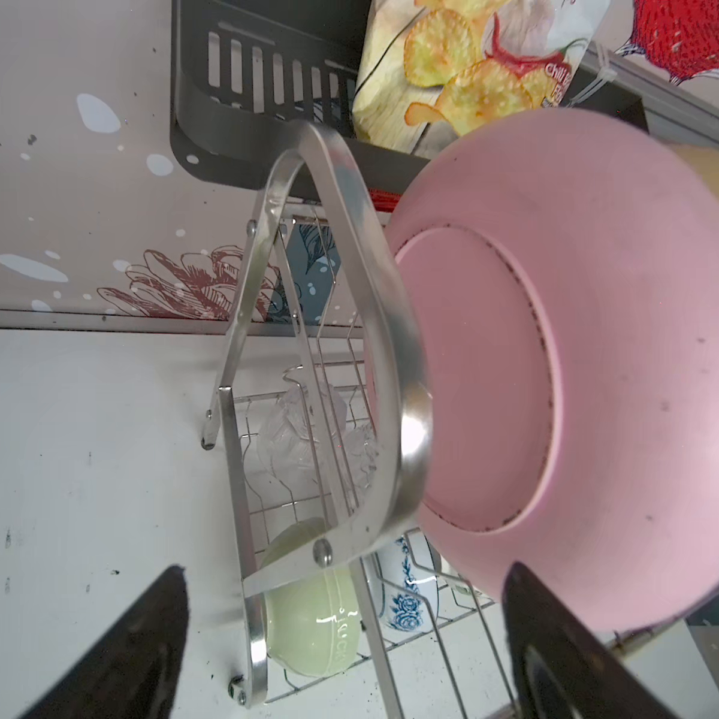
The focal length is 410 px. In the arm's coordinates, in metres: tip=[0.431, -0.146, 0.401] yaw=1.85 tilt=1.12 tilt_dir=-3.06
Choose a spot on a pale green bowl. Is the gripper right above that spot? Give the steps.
Pale green bowl: at (311, 607)
Spot straight below the gripper: (186, 642)
Gap right in the image ≈ 0.075 m
Gap up in the image ≈ 0.016 m
Image right, in the arm's axes = (cos(yaw), sin(yaw)) = (cos(1.85), sin(1.85)) = (-0.276, 0.961)
Image up, in the arm's axes = (-sin(yaw), cos(yaw)) = (-0.961, -0.276)
Move = gap right * image right + gap up * image up = 0.075 * (-0.276, 0.961) + 0.016 * (-0.961, -0.276) = (-0.036, 0.068) m
New position = tip + move = (0.431, -0.146) + (-0.036, 0.068) = (0.395, -0.078) m
Length of the move = sqrt((-0.036)^2 + 0.068^2) = 0.077 m
Lined up (within 0.02 m)? 0.077 >= 0.02, so no
